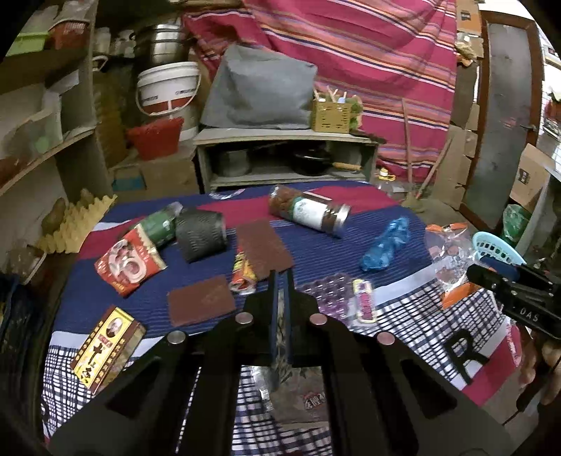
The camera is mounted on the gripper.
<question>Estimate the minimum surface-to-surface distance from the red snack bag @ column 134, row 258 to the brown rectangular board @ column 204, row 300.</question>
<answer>Around 58 mm</answer>
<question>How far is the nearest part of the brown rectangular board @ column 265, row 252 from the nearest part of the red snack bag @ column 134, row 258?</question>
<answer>Around 120 mm</answer>
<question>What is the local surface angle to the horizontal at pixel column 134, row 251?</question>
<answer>Around 52 deg</answer>
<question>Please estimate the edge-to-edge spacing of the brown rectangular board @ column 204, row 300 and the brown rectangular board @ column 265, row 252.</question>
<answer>Around 35 mm</answer>
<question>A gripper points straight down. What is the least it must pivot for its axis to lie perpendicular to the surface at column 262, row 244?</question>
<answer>Around 7 deg</answer>
